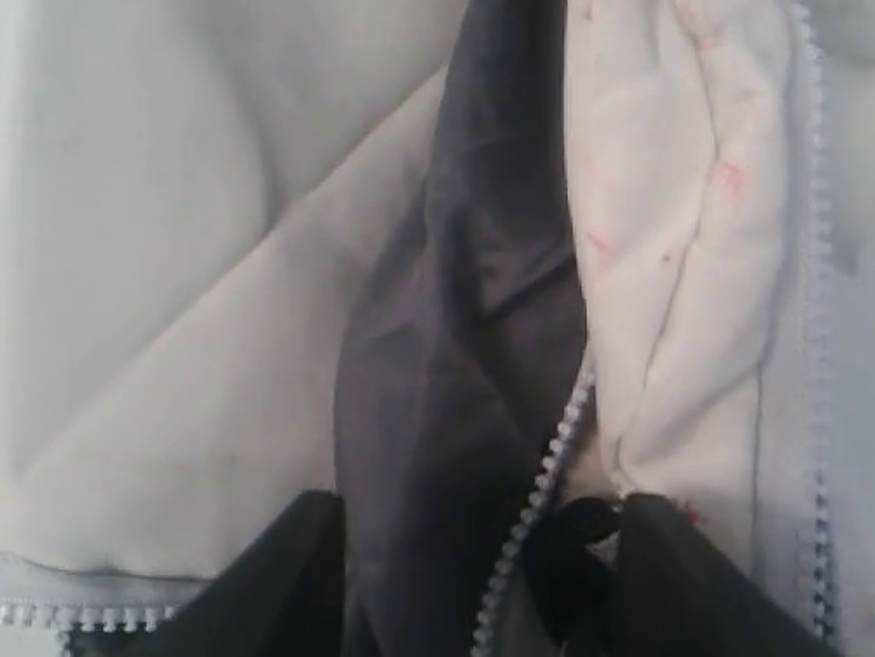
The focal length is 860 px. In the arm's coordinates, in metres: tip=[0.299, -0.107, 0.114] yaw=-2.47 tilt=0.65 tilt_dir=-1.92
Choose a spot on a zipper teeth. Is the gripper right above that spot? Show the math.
Zipper teeth: at (561, 449)
Going straight down, the gripper lands at: (411, 507)
Offset right in the picture ~ 0.025 m
Offset up in the picture ~ 0.009 m
Picture right, in the arm's axes = (cos(yaw), sin(yaw)) = (cos(-2.47), sin(-2.47)) = (-0.783, -0.622)
Picture up, in the arm's axes = (-sin(yaw), cos(yaw)) = (0.622, -0.783)
Move = offset right * picture right + offset up * picture up = 0.025 * (-0.783, -0.622) + 0.009 * (0.622, -0.783) = (-0.014, -0.023) m
New position = tip + move = (0.299, -0.107) + (-0.014, -0.023) = (0.285, -0.130) m
Distance to move = sqrt((-0.014)**2 + (-0.023)**2) = 0.027 m
Lined up (within 0.02 m)? 0.027 >= 0.02, so no
